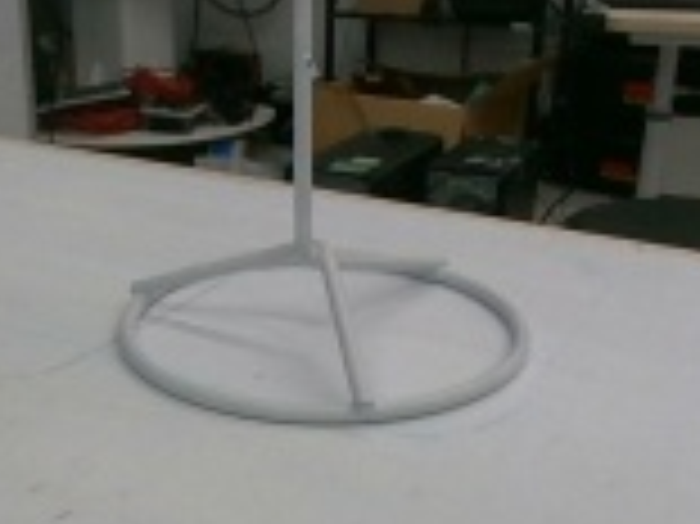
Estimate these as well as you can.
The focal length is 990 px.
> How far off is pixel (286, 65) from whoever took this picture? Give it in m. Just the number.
3.631
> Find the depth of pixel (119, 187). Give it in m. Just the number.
0.501
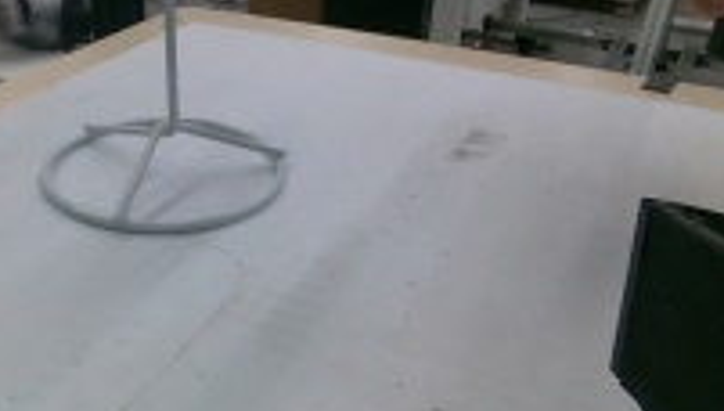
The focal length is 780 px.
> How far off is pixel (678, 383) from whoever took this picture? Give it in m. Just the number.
0.084
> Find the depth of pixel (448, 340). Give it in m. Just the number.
0.329
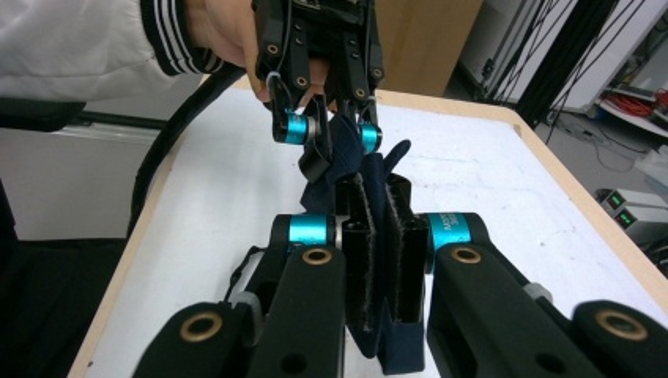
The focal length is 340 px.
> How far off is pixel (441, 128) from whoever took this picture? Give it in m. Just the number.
0.542
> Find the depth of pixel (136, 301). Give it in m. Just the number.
0.255
